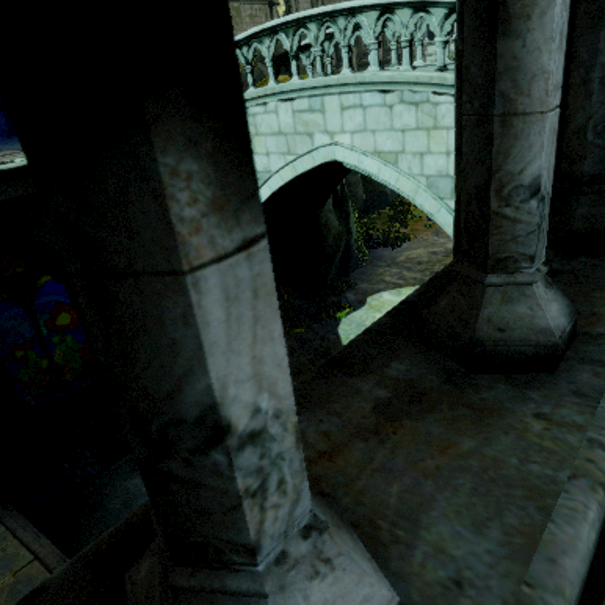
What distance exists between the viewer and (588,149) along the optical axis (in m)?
1.82

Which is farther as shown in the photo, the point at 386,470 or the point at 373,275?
the point at 373,275

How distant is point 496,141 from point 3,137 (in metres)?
21.3

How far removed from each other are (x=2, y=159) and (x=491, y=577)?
12730mm

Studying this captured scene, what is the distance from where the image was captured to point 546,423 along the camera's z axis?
107cm

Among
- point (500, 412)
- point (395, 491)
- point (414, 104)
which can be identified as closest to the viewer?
point (395, 491)

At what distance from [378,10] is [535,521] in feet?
33.8

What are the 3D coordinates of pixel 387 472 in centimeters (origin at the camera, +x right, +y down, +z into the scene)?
(18, 35, 100)

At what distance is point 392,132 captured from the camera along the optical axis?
990cm

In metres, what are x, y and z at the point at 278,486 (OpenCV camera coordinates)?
(-0.03, 0.21, 0.55)

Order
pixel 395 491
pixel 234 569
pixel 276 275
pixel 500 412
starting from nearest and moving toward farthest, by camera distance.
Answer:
pixel 234 569 < pixel 395 491 < pixel 500 412 < pixel 276 275

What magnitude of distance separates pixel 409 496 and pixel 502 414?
328 millimetres

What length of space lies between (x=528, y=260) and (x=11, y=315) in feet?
104

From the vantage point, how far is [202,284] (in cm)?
43

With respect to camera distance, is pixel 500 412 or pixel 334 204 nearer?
pixel 500 412

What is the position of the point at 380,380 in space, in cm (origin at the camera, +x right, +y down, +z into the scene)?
(21, 21, 131)

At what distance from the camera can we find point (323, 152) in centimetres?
1111

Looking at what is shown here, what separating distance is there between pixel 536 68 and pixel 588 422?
752 millimetres

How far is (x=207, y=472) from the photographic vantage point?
501mm

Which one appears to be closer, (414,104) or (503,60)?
(503,60)

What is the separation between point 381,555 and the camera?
0.82m

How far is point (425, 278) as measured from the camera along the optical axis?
1737 cm

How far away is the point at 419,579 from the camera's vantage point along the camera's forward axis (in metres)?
0.77
